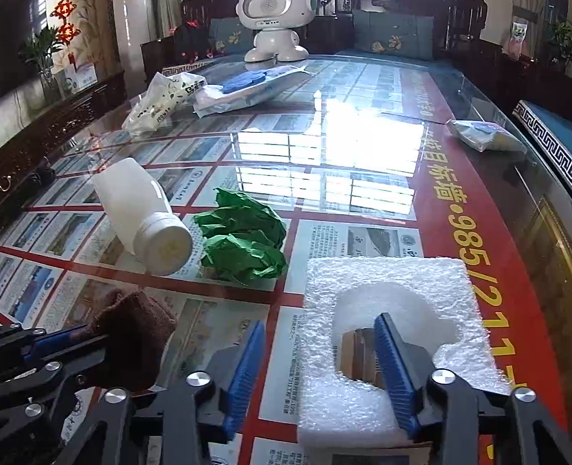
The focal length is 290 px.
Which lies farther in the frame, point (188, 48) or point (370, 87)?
point (188, 48)

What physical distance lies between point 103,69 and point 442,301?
2.730 m

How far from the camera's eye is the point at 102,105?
1.446 meters

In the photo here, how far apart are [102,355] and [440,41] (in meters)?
2.090

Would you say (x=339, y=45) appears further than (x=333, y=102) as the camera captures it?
Yes

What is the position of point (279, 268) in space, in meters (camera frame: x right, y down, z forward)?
(-0.004, 0.022, 0.179)

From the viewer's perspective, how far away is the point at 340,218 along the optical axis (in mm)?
231

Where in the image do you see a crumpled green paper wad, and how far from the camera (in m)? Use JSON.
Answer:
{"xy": [244, 238], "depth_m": 0.186}

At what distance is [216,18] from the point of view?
1691mm

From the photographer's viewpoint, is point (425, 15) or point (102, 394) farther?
point (425, 15)

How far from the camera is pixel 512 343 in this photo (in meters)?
0.132

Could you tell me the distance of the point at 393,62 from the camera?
0.829 metres

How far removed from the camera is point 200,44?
1632 millimetres

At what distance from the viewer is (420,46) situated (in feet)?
4.525

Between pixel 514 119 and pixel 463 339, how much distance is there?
141.3 cm

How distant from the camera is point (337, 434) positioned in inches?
3.00

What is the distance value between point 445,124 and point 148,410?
0.492 metres

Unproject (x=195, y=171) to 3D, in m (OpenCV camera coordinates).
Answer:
(-0.102, -0.069, 0.309)

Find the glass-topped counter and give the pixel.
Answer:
(366,158)

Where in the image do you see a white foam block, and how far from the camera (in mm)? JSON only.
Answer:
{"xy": [444, 289], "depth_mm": 115}

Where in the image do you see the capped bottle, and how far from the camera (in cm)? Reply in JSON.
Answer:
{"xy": [143, 217], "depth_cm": 17.9}
